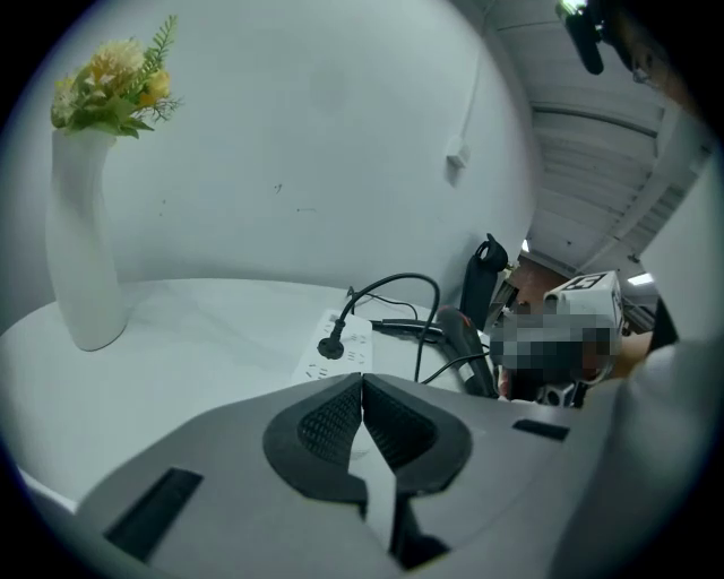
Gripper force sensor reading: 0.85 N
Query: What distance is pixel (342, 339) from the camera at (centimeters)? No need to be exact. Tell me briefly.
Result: Estimated at 24 centimeters.
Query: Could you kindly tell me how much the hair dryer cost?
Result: I'm sorry, but I can't tell its price from the photo.
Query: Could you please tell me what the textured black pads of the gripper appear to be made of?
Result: Rubber or soft plastic
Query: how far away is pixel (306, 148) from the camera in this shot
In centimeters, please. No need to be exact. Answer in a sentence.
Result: The camera is 30 centimeters from pixel (306, 148).
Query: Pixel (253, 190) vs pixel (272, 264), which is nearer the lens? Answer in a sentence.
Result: Pixel (253, 190) is nearer the lens.
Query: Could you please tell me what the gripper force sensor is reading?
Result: The gripper force sensor is reading 0.85 N.
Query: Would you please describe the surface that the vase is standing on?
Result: It is standing on a white tabletop with a curved edge, next to a pale wall.
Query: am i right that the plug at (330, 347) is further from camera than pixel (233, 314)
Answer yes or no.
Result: No
